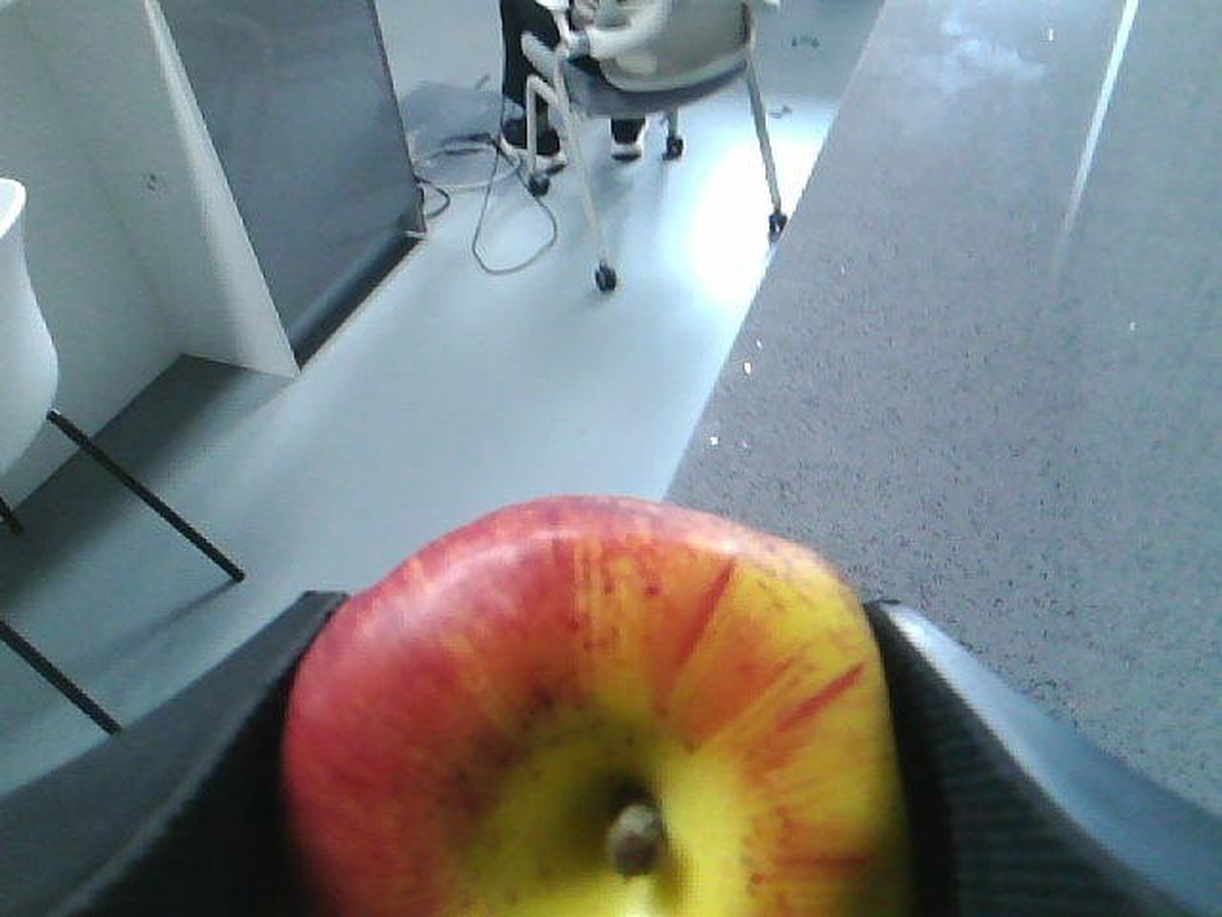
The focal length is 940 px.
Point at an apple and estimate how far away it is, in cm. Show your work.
Pixel: (604, 705)
Opposite edges: (289, 706), (886, 706)
Size in the image = 886 - 289 = 597 px
True size ≈ 6.0 cm
Distance from the camera = focal length * true size / size in the image = 940 * 6.0 / 597 = 9.4 cm
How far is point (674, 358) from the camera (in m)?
2.120
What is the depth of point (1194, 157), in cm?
93.4
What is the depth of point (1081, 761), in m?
0.081
